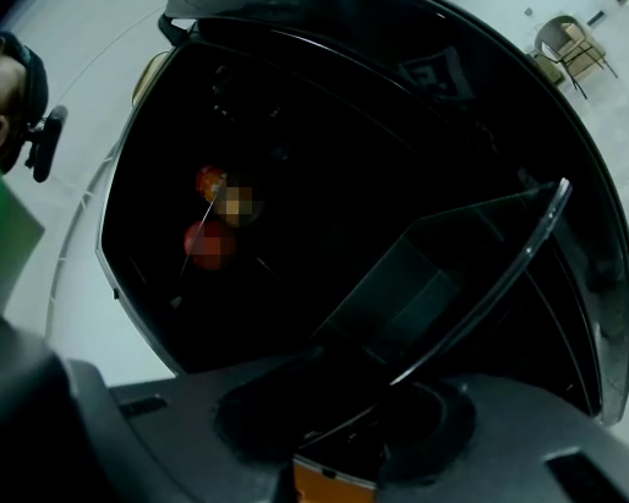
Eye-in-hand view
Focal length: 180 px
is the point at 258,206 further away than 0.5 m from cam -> no
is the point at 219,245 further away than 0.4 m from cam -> no
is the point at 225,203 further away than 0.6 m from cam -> no
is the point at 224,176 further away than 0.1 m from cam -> yes
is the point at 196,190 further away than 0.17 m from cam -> yes
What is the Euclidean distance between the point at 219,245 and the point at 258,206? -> Somewhere around 0.088 m.
